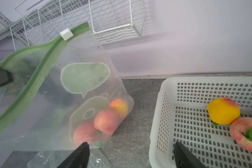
The gripper must shift which way to line up with the white slider at pixel (66, 34), left or right? Answer: left
Say how far the tool tip is from the basket at pixel (161, 112). Answer: roughly 9.1 inches
Robot, how far forward along the tool axis is the white slider at pixel (66, 34) from your fingertips? Answer: roughly 3.9 inches
In the wrist cam view, is the white slider at pixel (66, 34) up or down from where the gripper points, and by how much? Answer: up 3.5 inches
